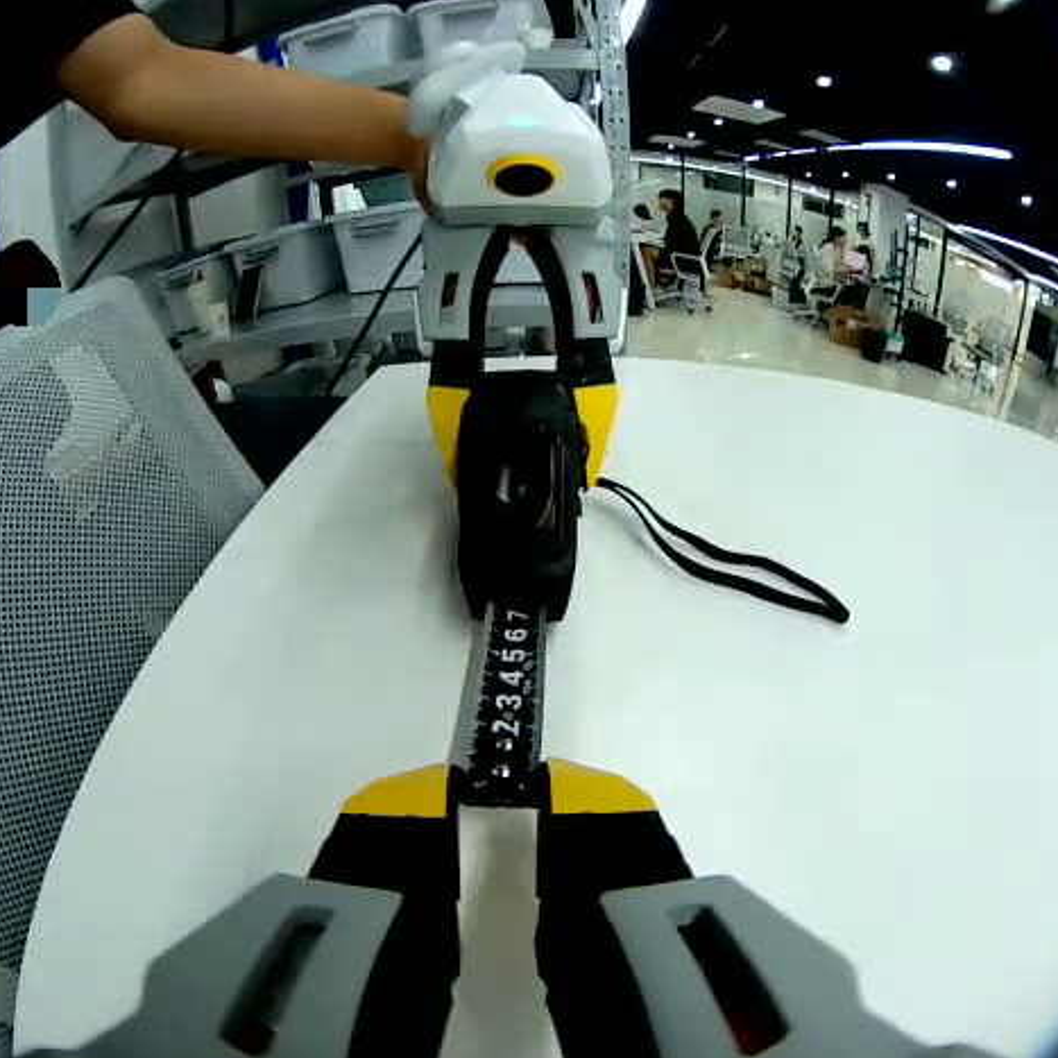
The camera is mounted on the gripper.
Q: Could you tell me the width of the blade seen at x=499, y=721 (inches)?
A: 1 inch
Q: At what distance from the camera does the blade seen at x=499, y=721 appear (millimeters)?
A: 136 millimeters
